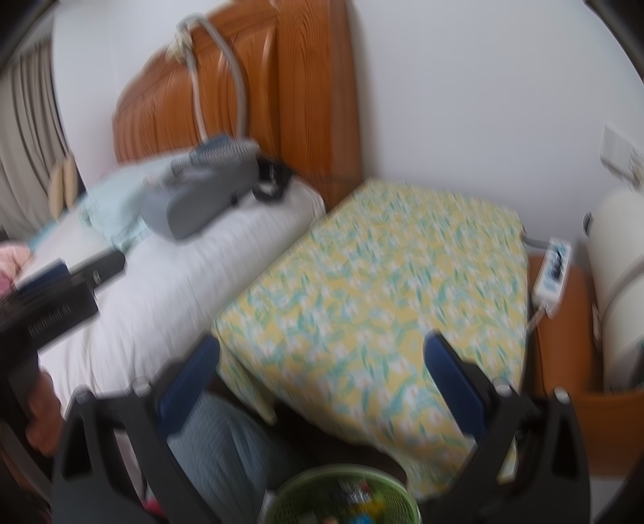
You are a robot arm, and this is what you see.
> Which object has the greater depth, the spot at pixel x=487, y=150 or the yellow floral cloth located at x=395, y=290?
the spot at pixel x=487, y=150
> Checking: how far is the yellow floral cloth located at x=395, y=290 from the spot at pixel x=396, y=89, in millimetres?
464 millimetres
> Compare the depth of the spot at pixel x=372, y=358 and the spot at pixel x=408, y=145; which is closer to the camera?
the spot at pixel x=372, y=358
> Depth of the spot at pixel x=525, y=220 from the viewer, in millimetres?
453 millimetres
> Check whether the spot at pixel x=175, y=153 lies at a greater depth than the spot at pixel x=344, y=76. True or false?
true
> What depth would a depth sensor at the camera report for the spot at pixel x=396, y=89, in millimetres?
452 millimetres
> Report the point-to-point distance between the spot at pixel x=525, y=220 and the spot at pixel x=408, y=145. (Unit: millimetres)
353 millimetres
